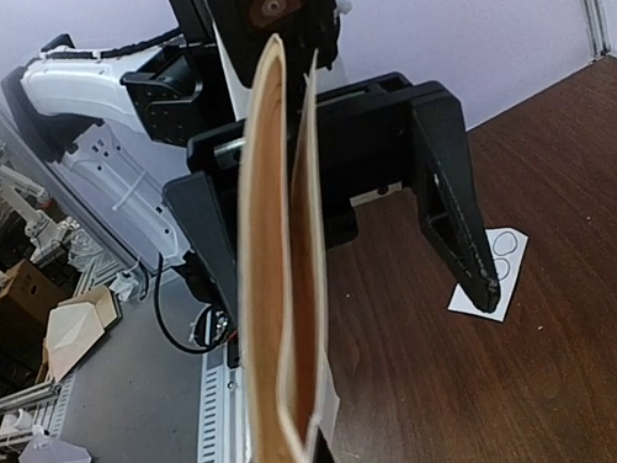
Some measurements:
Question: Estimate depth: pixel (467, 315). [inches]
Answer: 16.9 inches, roughly.

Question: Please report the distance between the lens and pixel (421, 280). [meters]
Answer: Maybe 0.495 meters.

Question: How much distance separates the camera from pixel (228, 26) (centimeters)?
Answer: I'd say 10.7 centimeters.

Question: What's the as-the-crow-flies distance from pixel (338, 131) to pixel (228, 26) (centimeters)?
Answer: approx 6.2 centimeters

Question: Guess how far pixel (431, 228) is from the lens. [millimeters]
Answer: I'd estimate 171 millimeters.

